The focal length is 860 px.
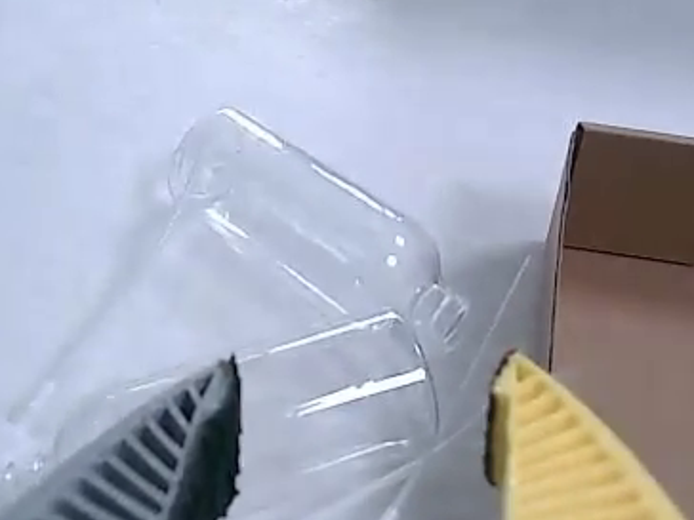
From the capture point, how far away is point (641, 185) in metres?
0.267

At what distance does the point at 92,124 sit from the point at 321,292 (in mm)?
127

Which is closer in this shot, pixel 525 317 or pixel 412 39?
pixel 525 317

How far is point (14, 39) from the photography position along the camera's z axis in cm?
37.8

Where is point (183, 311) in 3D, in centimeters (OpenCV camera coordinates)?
(-5.3, 1.7, 27.6)

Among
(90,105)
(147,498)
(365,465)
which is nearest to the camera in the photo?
(147,498)

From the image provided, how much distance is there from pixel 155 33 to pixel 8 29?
0.221 ft

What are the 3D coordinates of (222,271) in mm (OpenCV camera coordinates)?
(-42, 4, 289)

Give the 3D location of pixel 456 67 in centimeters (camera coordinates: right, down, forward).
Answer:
(4.8, -8.4, 37.4)

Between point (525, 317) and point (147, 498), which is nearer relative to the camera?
point (147, 498)

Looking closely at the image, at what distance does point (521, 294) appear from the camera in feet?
0.942

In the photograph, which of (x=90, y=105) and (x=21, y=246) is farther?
(x=90, y=105)

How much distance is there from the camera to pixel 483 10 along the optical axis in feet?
1.331

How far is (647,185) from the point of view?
26.7 cm

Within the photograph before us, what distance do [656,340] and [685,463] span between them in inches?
1.64

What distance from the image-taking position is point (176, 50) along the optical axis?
0.376 m

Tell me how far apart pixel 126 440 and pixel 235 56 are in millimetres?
295

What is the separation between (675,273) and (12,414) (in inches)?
8.39

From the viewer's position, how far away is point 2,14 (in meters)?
0.391

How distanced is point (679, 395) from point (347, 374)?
9.7cm

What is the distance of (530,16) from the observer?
40.4cm

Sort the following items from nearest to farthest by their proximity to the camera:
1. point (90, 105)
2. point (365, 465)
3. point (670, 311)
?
point (365, 465), point (670, 311), point (90, 105)

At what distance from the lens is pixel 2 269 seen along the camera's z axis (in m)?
0.286
